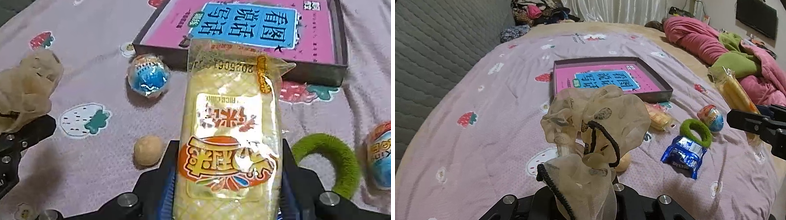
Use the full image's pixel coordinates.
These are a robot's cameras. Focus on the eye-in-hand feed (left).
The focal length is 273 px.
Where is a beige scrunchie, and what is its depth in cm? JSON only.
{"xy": [15, 98], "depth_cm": 14.8}
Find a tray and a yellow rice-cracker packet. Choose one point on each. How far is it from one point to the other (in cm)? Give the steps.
Tray: at (338, 33), depth ≈ 40.2 cm
Yellow rice-cracker packet: at (230, 144), depth ≈ 9.9 cm
Offset in the image plane ≈ 19.6 cm
Depth offset = 40.2 - 9.9 = 30.3 cm
Distance = sqrt(offset in the image plane^2 + depth offset^2) = sqrt(19.6^2 + 30.3^2) = 36.1 cm
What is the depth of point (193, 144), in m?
0.10
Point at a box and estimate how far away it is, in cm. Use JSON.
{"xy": [321, 74], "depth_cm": 33.9}
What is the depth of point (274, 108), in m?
0.11
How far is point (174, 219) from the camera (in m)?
0.09
